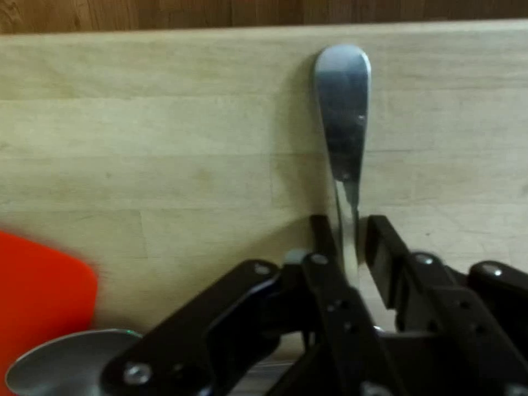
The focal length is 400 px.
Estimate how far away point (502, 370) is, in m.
0.074
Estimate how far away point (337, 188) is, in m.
0.160
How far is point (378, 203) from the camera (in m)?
0.166
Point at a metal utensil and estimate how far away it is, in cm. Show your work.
Position in the image: (344, 160)
Edge pixels: (342, 44), (342, 259)
Apparent span = 259 − 44 = 215 px
Physical span ≈ 8.6 cm
Distance = focal length × physical span ÷ apparent span = 400 × 8.6 ÷ 215 = 16.0 cm
